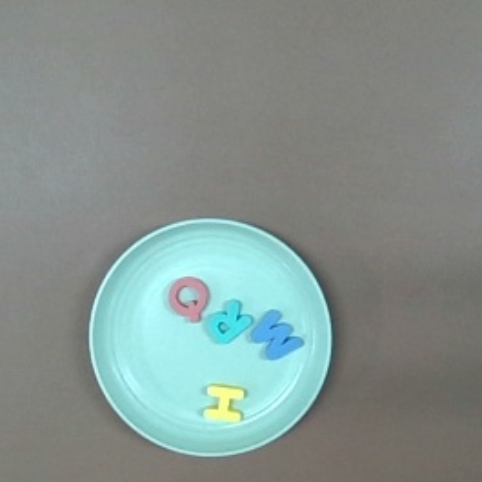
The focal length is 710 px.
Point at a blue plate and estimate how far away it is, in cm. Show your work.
Pixel: (208, 304)
Edge pixels: (90, 337), (330, 337)
Size in pixels = 330 - 90 = 240 px
Physical size ≈ 19.9 cm
Depth = focal length · physical size / size in pixels = 710 · 19.9 / 240 = 58.9 cm
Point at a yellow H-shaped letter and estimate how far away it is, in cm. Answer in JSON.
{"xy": [228, 393], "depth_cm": 60.8}
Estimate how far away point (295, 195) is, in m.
0.589
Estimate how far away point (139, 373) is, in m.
0.605
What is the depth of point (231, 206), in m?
0.589
